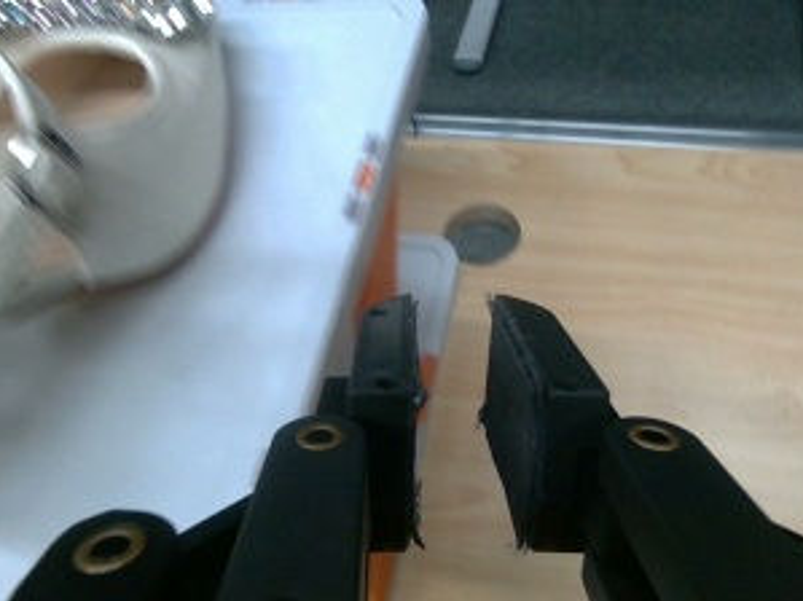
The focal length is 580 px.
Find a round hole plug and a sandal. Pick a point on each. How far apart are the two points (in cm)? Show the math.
Round hole plug: at (484, 232), depth: about 37.5 cm
Sandal: at (81, 148), depth: about 14.3 cm
Gap in the image plane: about 13.7 cm
Depth gap = 37.5 - 14.3 = 23.2 cm
Distance = sqrt(gap in the image plane^2 + depth gap^2) = sqrt(13.7^2 + 23.2^2) = 26.9 cm
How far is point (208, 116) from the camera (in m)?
0.181
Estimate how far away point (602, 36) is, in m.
1.321
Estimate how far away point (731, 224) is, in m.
0.348
